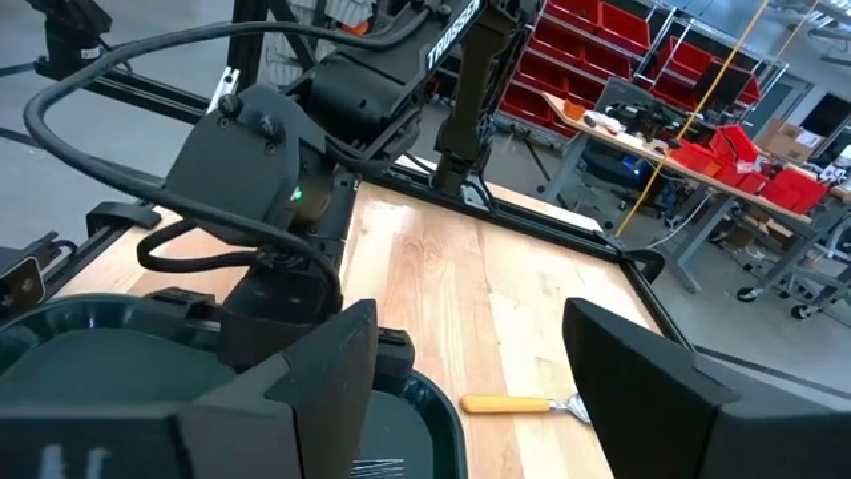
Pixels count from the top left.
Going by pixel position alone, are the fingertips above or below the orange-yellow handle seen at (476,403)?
above
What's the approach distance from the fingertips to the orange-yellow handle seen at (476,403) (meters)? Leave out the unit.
0.228
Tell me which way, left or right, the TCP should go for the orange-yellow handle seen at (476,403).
right
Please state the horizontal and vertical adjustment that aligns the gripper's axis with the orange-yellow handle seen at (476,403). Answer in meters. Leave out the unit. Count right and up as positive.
(0.036, -0.227)
